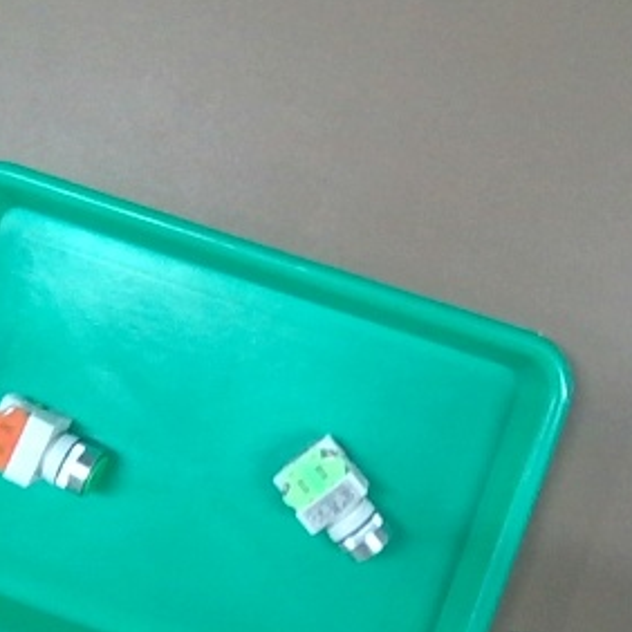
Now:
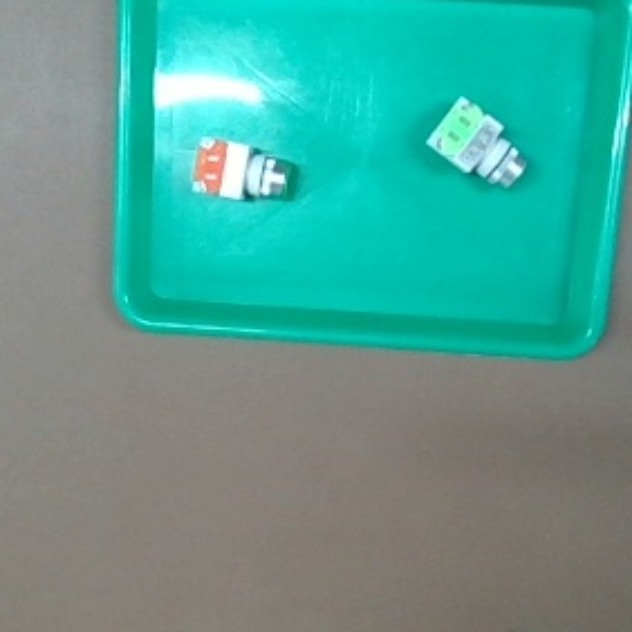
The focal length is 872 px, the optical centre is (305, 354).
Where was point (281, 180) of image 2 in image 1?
[84, 474]
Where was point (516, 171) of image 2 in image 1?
[374, 546]
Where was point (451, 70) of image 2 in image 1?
[328, 396]
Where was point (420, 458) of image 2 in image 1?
out of view
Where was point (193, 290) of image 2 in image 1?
out of view
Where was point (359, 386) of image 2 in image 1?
out of view
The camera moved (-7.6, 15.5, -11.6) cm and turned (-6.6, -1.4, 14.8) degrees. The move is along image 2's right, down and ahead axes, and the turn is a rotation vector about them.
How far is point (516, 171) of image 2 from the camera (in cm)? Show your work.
Same point in image 1: (374, 546)
Lens distortion: small
Without the rotation = (374, 546) rotated by (6.6, 1.4, -14.8) degrees = (427, 418)
Parallax in y = 418 - 171 = 247 px
Pixels from centre = 418 - 354 = 64 px
Depth = (focal length · move down - pixels from centre · move ahead) / parallax = (872 · 15.5 - 64 · (-11.6)) / 247 = (13516 - (-742.4)) / 247 = 14258.4 / 247 = 57.7 cm
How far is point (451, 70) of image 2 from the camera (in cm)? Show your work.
Same point in image 1: (328, 396)
Lens distortion: small
Without the rotation = (328, 396) rotated by (6.6, 1.4, -14.8) degrees = (346, 286)
Parallax in y = 286 - 70 = 216 px
Pixels from centre = 286 - 354 = -68 px
Depth = (focal length · move down - pixels from centre · move ahead) / parallax = (872 · 15.5 - (-68) · (-11.6)) / 216 = (13516 - 788.8) / 216 = 12727.2 / 216 = 58.9 cm
